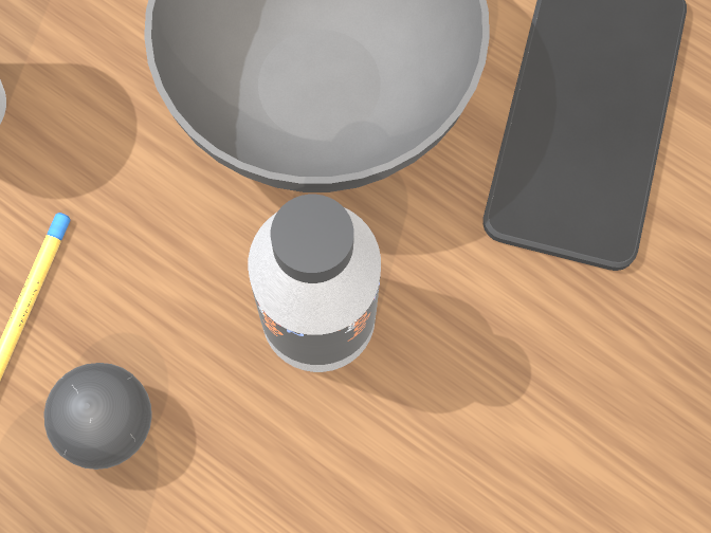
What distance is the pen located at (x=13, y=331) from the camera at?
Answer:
~50.4 cm
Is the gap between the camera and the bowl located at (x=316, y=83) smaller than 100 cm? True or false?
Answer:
true
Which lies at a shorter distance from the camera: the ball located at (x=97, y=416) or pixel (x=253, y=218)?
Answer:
the ball located at (x=97, y=416)
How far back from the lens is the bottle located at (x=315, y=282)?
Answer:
~41.1 cm
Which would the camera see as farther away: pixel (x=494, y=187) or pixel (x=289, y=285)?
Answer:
pixel (x=494, y=187)
